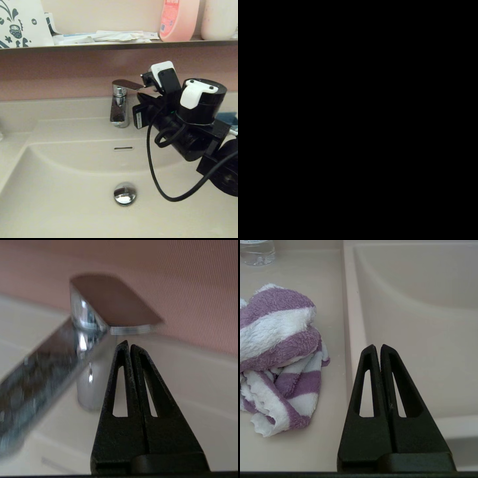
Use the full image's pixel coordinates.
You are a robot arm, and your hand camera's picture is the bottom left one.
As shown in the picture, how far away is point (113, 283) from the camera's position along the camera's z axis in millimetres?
170

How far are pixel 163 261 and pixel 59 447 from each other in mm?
222

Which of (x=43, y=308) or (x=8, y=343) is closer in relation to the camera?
(x=43, y=308)

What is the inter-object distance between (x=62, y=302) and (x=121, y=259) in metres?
0.103

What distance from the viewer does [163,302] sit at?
8.95 inches

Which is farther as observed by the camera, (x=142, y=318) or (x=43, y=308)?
(x=43, y=308)

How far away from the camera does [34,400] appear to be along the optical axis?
12.9 centimetres

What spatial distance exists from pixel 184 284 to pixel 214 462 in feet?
0.597

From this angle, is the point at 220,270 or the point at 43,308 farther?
the point at 43,308

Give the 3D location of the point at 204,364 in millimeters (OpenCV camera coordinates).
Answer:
(102, 6, 254)

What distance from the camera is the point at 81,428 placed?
0.243 m

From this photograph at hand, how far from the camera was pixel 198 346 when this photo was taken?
0.245 meters

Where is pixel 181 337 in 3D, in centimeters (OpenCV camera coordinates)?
(7.4, -2.5, 25.1)

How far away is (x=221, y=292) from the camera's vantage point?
0.199 m

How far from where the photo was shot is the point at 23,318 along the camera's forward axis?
305mm

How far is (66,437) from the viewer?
0.237 m

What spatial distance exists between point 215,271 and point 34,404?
0.605 ft
